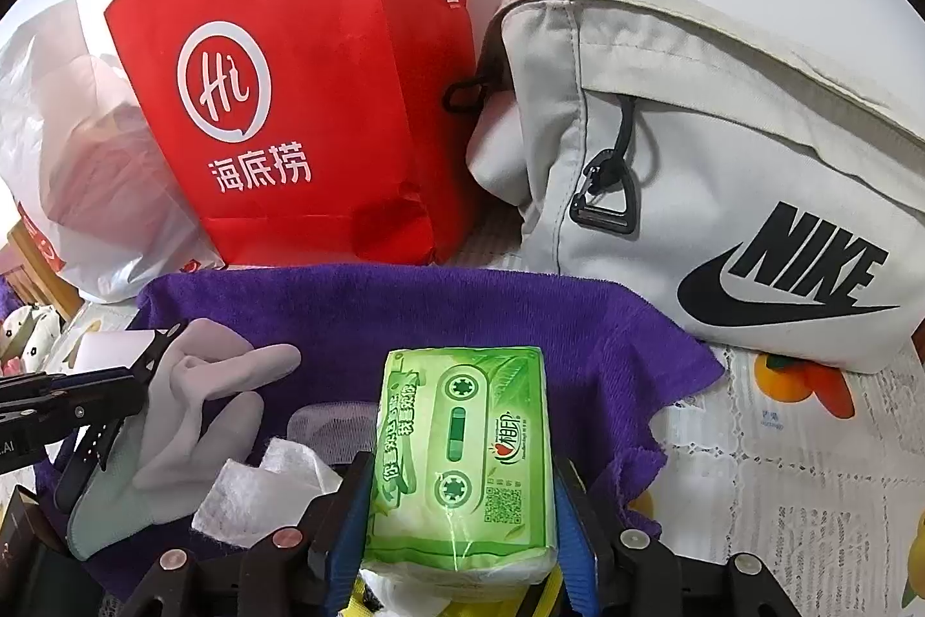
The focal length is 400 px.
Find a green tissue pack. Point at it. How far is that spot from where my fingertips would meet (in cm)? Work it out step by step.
Where the fingertips would meet: pixel (464, 470), depth ≈ 12.9 cm
Green tissue pack: pixel (461, 520), depth ≈ 9.4 cm
Forward = object depth − fingertip depth = 9.4 − 12.9 = -3.5 cm
Right of the fingertips ≈ -0.1 cm
Down from the fingertips ≈ 0.3 cm
Total distance = √(forward² + right² + down²) = √((-3.5)² + (-0.1)² + 0.3²) = 3.5 cm
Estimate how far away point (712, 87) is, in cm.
11.0
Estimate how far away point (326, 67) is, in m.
0.147
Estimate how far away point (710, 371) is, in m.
0.169
